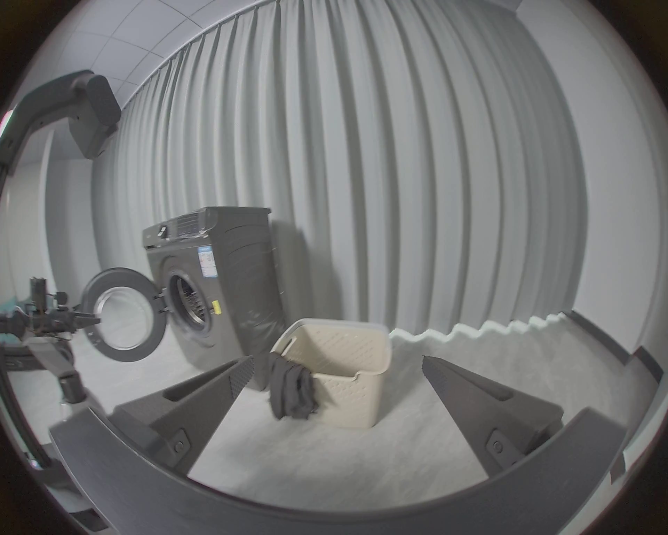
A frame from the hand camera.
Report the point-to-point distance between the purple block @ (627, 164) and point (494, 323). This photo doesn't show any purple block.
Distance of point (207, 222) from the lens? Depth: 51.2 cm.
